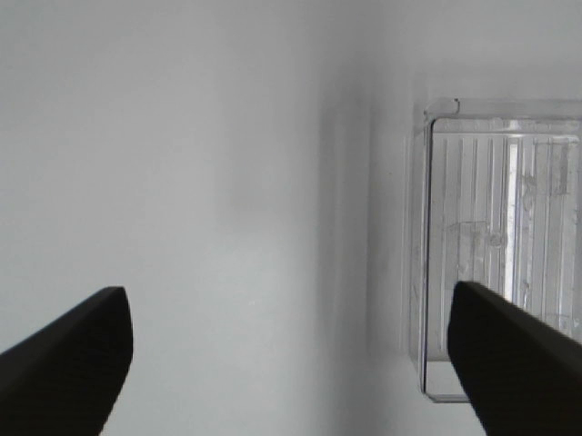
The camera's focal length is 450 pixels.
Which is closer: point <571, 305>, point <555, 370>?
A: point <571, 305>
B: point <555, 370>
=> B
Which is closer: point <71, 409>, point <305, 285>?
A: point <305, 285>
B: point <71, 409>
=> B
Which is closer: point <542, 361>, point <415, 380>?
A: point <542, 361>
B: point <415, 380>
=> A
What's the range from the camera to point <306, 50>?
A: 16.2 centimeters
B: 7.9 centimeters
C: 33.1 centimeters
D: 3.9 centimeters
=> C
